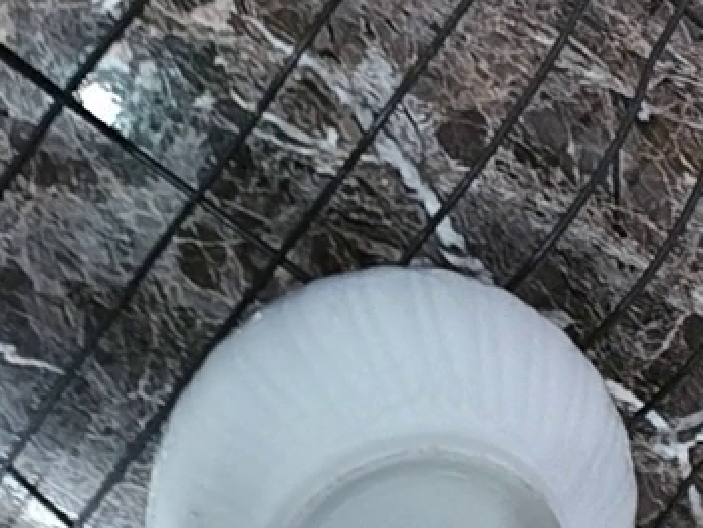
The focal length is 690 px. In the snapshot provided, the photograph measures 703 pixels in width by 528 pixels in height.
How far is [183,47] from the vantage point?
0.199 metres

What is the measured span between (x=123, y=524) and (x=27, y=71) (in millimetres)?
146

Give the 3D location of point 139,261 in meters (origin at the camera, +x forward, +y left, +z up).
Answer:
(0.194, 0.062, 0.001)

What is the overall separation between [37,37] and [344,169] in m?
0.109

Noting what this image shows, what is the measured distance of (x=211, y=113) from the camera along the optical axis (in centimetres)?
19.8

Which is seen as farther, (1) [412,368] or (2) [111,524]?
(2) [111,524]

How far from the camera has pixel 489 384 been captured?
0.398 ft

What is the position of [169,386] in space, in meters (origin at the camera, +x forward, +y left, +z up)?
(0.192, 0.052, -0.036)

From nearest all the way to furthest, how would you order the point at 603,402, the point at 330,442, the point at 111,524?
the point at 330,442 → the point at 603,402 → the point at 111,524

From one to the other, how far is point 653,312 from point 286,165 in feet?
0.394

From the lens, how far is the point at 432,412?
11.6cm

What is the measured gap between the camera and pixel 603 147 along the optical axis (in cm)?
20.1

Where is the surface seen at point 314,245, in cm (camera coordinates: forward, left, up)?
(19.6, 1.1, 0.5)

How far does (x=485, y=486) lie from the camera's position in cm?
10.9

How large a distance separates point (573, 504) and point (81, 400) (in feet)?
0.464

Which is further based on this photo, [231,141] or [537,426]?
[231,141]

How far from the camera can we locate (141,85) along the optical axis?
19.8cm

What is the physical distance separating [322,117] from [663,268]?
0.114 meters

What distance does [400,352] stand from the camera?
4.92 inches

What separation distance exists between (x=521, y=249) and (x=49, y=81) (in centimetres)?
15.4

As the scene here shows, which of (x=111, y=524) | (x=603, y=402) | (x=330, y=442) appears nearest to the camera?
(x=330, y=442)

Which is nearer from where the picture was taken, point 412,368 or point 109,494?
point 412,368

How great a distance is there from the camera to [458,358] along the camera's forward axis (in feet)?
0.407
